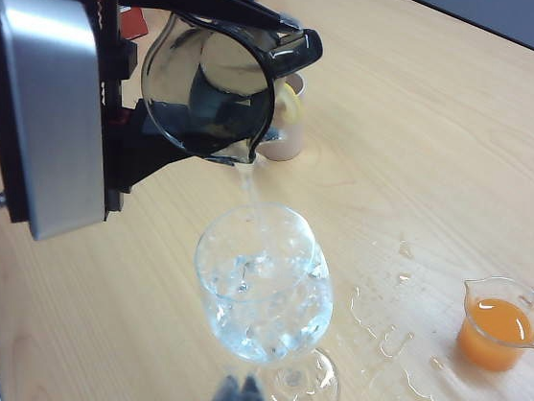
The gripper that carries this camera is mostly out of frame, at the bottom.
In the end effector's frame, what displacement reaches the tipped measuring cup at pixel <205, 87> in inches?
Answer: 1.2 inches to the left, then 1.0 inches up, then 5.5 inches forward.
